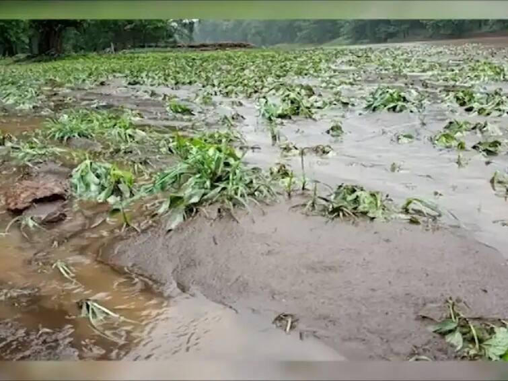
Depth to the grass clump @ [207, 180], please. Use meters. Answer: 4.00 meters from the camera.
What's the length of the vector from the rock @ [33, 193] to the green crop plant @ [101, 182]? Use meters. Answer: Roughly 0.33 meters in a straight line.
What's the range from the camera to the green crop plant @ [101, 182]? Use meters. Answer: The camera is 4.03 meters from the green crop plant @ [101, 182].
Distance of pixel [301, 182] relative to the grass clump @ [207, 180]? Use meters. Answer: That's roughly 0.46 meters.
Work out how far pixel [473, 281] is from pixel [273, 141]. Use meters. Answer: My estimate is 1.26 meters.
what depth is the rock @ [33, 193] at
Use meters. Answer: Maybe 4.01 meters.
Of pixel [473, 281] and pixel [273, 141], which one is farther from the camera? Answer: Farther: pixel [273, 141]
